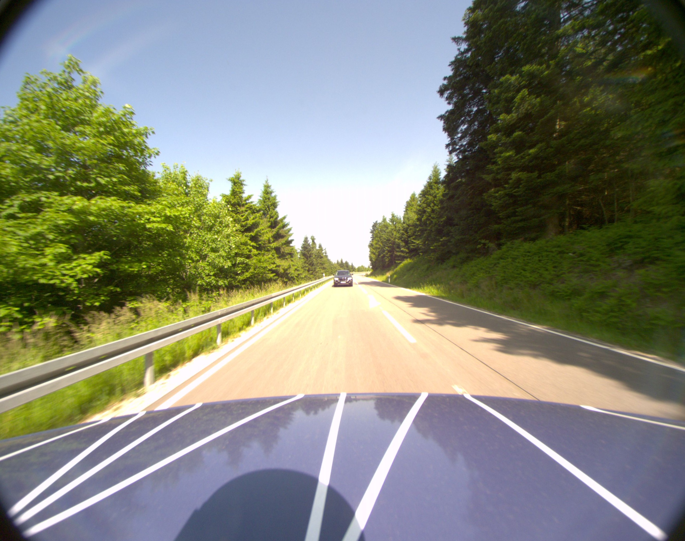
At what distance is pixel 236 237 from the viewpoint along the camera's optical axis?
838 inches

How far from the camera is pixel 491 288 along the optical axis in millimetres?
12394

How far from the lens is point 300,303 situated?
44.0 ft

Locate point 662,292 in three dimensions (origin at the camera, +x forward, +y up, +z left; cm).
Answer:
(624, -49, -826)

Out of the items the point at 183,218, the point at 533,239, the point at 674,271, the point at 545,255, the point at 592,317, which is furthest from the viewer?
the point at 533,239

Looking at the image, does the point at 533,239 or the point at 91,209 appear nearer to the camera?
the point at 91,209

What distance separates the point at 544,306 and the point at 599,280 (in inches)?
67.6

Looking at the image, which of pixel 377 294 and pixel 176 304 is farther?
pixel 377 294

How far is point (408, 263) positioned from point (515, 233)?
2371cm

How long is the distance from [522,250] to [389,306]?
798 cm

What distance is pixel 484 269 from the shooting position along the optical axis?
14088 mm

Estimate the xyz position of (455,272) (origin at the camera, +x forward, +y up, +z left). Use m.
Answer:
(18.49, 0.04, -8.58)

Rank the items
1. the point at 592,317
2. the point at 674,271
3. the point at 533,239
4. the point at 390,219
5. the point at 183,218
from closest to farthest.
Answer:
1. the point at 674,271
2. the point at 592,317
3. the point at 183,218
4. the point at 533,239
5. the point at 390,219

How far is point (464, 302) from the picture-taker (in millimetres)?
11792

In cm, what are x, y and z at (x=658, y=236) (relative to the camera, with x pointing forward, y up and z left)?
(734, 112, -960)

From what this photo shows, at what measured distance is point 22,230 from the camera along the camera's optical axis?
22.8 feet

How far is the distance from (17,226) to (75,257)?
4.84ft

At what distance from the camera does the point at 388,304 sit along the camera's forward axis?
11.3 metres

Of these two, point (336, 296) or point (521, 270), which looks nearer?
point (521, 270)

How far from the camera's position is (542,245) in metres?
11.2

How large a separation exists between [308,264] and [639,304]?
61424 mm

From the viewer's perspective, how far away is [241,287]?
2173 cm

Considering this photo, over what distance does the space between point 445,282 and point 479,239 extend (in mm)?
4012
